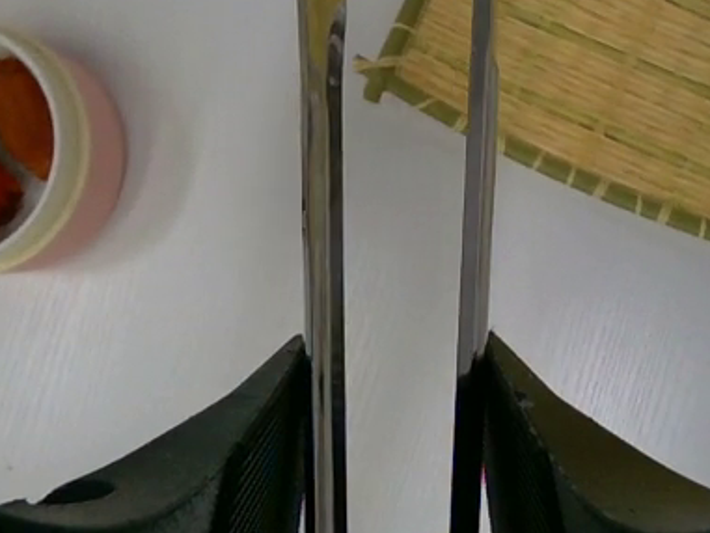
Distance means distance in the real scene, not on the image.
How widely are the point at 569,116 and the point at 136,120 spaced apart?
211 mm

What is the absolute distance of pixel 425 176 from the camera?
34.3cm

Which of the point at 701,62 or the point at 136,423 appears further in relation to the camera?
the point at 136,423

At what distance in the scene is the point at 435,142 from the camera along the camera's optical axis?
0.342m

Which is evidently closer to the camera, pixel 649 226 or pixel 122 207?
pixel 649 226

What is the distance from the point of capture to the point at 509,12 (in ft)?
1.084

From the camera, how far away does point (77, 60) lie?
14.84 inches

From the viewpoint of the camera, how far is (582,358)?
13.00 inches

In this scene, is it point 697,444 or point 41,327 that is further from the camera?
point 41,327

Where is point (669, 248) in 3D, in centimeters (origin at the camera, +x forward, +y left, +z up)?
(32.2, -14.3, 0.8)

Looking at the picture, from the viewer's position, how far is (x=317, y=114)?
353 mm

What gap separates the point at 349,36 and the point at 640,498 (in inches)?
12.27

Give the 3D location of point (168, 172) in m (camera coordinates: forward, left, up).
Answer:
(0.368, 0.092, 0.047)

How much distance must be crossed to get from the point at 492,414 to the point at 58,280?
0.313 m

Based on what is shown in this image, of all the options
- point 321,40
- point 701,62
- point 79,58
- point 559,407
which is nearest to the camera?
point 559,407

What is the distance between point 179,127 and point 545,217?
18.3 centimetres

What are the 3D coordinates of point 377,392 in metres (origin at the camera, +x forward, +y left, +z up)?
(0.349, -0.011, -0.060)

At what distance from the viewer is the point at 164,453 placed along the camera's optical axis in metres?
0.089

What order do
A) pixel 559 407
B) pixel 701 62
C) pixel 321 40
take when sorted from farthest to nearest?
pixel 321 40
pixel 701 62
pixel 559 407

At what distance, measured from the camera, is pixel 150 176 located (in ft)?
1.215

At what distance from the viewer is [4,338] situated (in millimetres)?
386

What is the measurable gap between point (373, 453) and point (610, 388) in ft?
0.377

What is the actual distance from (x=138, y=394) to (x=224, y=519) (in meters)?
0.317
